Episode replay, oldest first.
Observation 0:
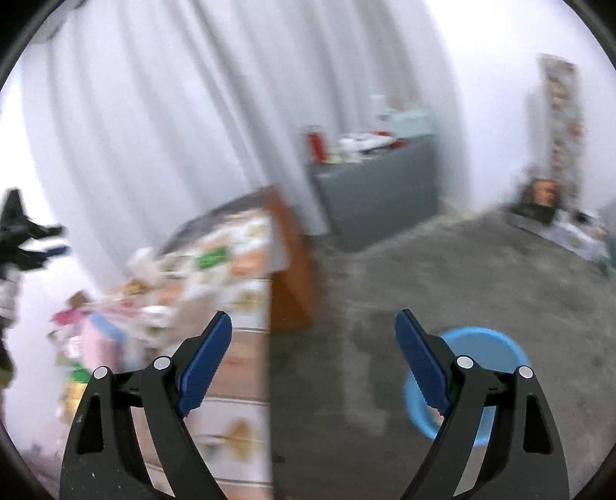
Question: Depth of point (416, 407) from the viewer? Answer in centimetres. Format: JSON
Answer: {"result_cm": 31.4}

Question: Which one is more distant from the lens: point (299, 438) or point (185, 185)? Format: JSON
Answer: {"result": "point (185, 185)"}

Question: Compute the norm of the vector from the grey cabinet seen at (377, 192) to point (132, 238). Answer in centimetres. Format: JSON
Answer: {"result_cm": 139.9}

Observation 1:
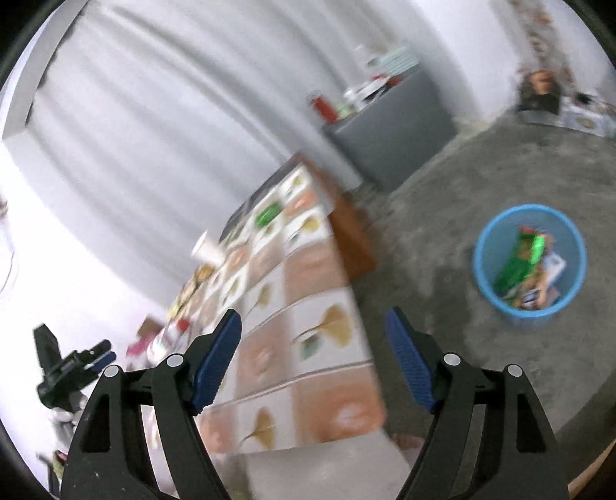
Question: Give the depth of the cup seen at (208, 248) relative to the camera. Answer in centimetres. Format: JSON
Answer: {"result_cm": 56.3}

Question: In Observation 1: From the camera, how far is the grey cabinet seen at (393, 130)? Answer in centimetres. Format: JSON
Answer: {"result_cm": 88.5}

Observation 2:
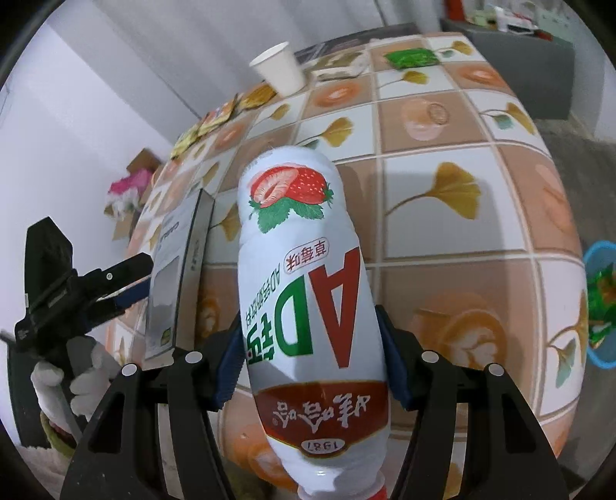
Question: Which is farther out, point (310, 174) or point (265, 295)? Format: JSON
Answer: {"result": "point (310, 174)"}

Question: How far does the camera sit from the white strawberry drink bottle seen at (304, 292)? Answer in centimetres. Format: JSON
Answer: {"result_cm": 7.8}

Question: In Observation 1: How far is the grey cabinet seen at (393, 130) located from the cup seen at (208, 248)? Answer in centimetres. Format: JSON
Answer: {"result_cm": 87.0}

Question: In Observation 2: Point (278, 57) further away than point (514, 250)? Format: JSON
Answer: {"result": true}

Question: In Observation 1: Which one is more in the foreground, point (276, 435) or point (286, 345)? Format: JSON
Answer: {"result": "point (276, 435)"}

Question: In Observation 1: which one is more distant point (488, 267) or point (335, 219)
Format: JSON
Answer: {"result": "point (335, 219)"}

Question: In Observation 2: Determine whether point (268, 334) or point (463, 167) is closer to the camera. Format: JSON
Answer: {"result": "point (268, 334)"}

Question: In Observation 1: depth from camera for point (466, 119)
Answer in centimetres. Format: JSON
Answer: {"result_cm": 88.6}

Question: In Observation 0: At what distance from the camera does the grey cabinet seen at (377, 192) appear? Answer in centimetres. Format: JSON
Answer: {"result_cm": 94.4}

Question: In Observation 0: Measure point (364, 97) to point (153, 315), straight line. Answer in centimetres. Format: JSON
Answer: {"result_cm": 126.8}

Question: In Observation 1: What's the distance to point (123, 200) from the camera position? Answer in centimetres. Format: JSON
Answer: {"result_cm": 110.1}

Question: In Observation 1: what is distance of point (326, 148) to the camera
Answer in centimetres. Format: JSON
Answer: {"result_cm": 112.0}

